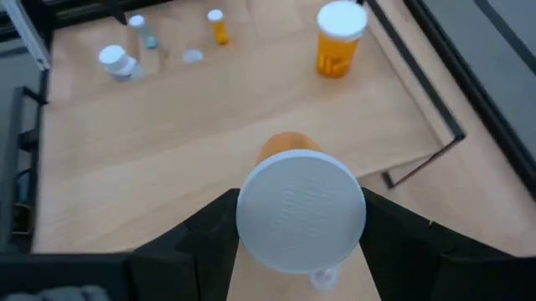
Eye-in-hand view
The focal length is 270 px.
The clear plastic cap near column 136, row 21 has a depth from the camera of 19 inches.
